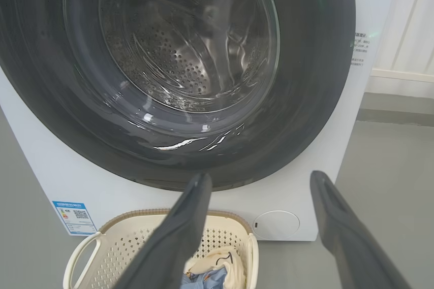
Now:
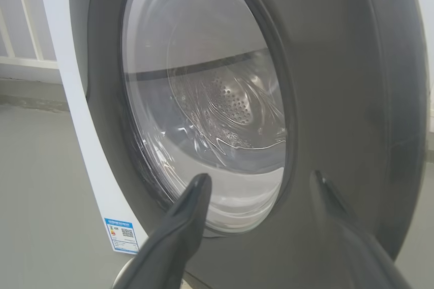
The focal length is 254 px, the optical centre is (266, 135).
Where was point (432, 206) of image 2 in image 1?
[391, 163]
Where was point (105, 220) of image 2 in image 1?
[53, 203]
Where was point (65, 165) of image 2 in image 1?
[9, 153]
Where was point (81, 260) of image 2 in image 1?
[34, 248]
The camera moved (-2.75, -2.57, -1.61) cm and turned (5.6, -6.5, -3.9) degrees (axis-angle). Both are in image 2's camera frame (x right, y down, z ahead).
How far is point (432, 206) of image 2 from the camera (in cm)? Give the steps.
Same point in image 1: (391, 163)
Lens distortion: small
Corrected for the turn = (391, 163) rotated by (-5.6, 6.5, 3.9) degrees = (428, 202)
Parallax in x = 428 - 432 = -4 px, too small to triangulate
Depth ≈ 88.6 cm
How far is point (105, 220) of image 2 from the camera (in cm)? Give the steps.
Same point in image 1: (53, 203)
Lens distortion: too large to triangulate
Depth ≈ 52.8 cm
